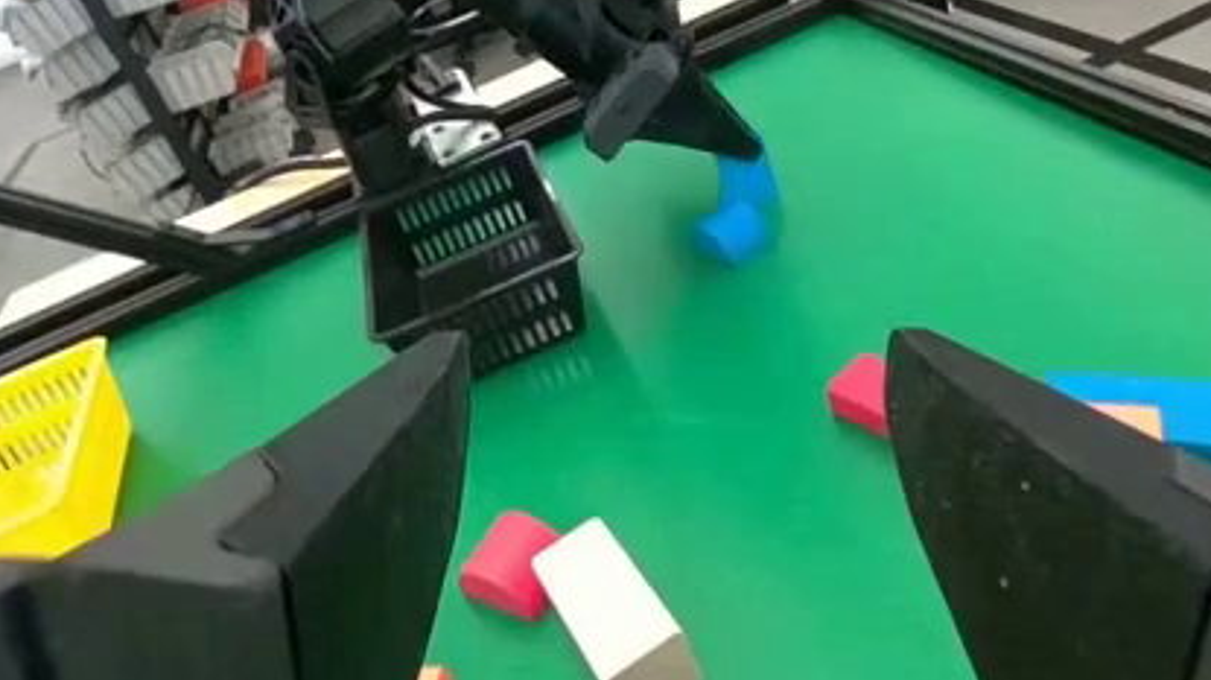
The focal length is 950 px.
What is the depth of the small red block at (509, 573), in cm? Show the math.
True size ≈ 3.5 cm
Edges: (496, 609), (531, 516)
Size in the image = √((531 - 496)² + (609 - 516)²) = 99 px
Depth = focal length · true size / size in the image = 950 · 3.5 / 99 = 33.6 cm
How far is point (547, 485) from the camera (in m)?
0.396
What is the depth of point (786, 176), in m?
0.537
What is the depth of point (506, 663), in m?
0.331
